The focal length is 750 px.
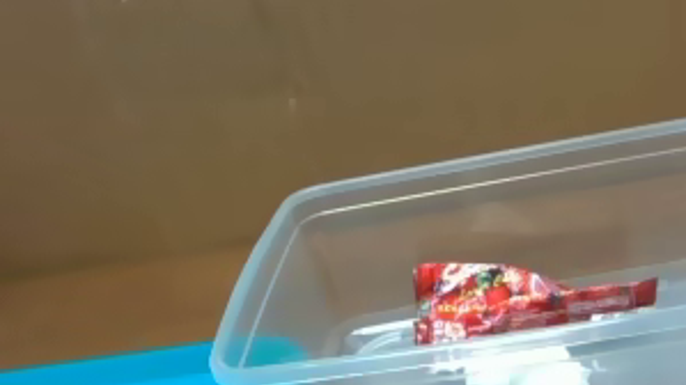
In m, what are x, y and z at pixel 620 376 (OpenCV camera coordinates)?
(0.102, 0.068, 0.261)

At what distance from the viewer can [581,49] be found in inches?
21.90

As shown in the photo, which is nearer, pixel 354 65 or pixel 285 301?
pixel 285 301

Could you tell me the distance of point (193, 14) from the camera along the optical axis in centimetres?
59.5

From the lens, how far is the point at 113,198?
675 millimetres

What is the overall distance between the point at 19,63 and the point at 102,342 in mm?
240

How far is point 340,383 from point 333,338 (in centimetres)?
18.3

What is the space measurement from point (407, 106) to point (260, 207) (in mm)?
158

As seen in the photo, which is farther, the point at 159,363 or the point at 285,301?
the point at 159,363

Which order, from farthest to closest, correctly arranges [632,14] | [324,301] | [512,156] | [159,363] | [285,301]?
[632,14], [159,363], [324,301], [512,156], [285,301]

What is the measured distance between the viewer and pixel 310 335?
0.417 m

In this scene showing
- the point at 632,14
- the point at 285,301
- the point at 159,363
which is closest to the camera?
the point at 285,301

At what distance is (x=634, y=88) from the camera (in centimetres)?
56.0

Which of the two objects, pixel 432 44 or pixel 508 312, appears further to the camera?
pixel 432 44

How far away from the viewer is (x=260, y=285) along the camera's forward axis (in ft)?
1.169

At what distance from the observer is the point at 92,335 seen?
22.88 inches

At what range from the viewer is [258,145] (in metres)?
0.633

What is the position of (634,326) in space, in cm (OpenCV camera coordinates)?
(10.2, 4.7, 24.7)

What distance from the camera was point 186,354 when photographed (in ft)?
1.590

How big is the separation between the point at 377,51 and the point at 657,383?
0.378m

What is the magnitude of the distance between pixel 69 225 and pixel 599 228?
477mm

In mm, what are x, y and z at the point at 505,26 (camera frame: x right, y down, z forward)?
(124, -125, 559)

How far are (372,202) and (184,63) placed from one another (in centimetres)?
25.5
